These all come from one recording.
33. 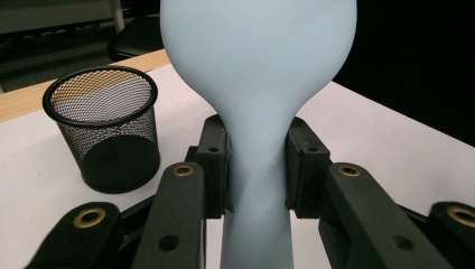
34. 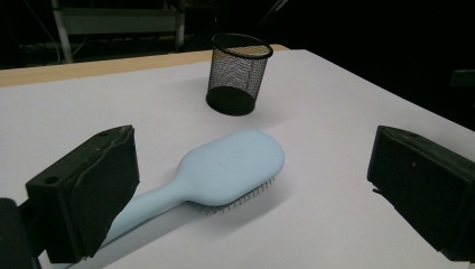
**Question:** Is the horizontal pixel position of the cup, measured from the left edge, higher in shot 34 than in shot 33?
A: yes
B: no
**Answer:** A

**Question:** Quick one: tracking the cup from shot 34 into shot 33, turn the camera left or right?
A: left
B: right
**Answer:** A

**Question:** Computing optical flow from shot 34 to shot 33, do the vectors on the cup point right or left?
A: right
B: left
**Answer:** B

